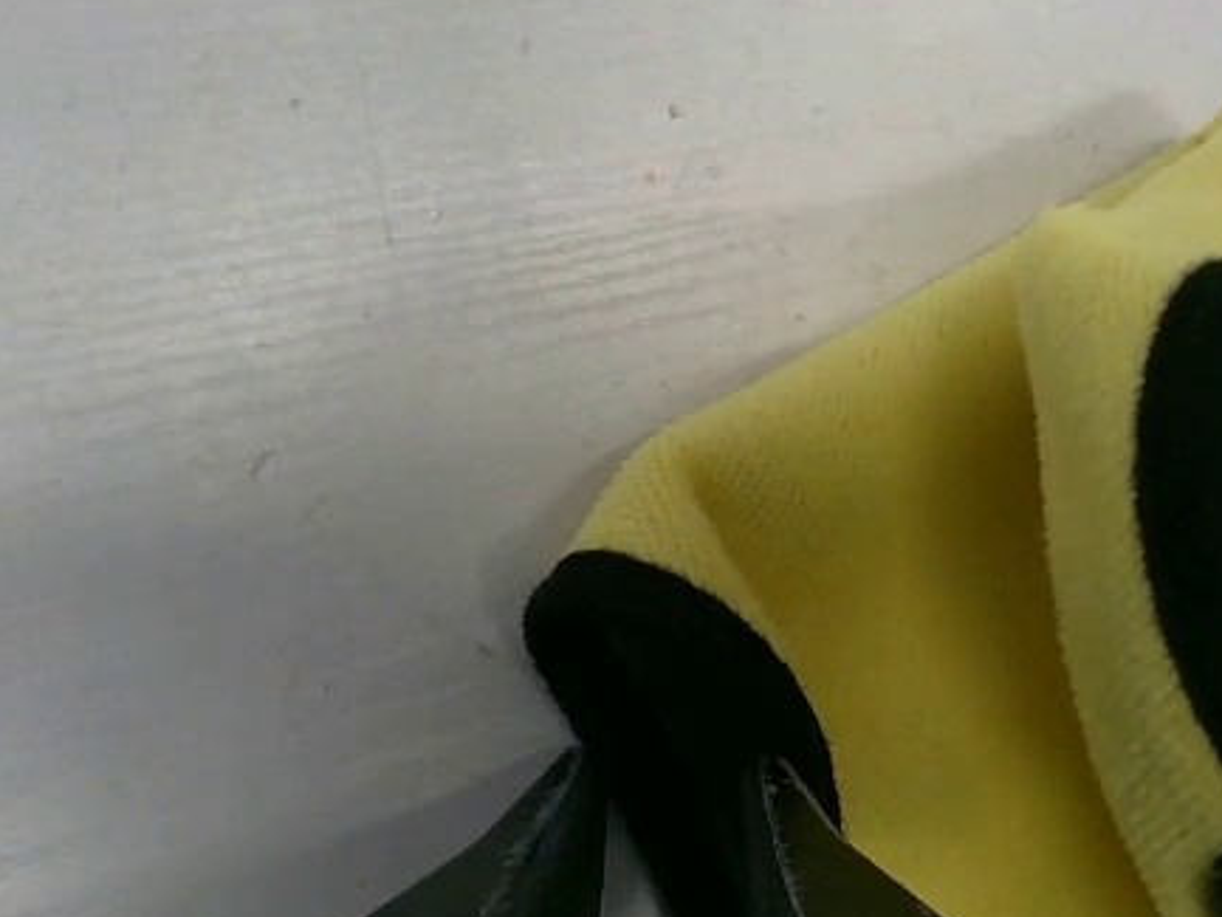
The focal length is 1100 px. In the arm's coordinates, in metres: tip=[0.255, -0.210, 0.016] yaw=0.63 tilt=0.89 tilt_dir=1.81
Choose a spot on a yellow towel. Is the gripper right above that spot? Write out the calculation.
Yellow towel: pixel (972, 565)
Where the gripper would land: (674, 763)
Gap right in the picture ≈ 0.049 m
Gap up in the picture ≈ 0.027 m
Picture right, in the arm's axes = (cos(yaw), sin(yaw)) = (cos(0.63), sin(0.63)) = (0.808, 0.589)
Picture up, in the arm's axes = (-sin(yaw), cos(yaw)) = (-0.589, 0.808)
Move = gap right * picture right + gap up * picture up = 0.049 * (0.808, 0.589) + 0.027 * (-0.589, 0.808) = (0.024, 0.051) m
Target = tip + move = (0.255, -0.210) + (0.024, 0.051) = (0.279, -0.159) m
Length of the move = sqrt(0.024^2 + 0.051^2) = 0.056 m
Lined up (within 0.02 m)? 0.056 >= 0.02, so no
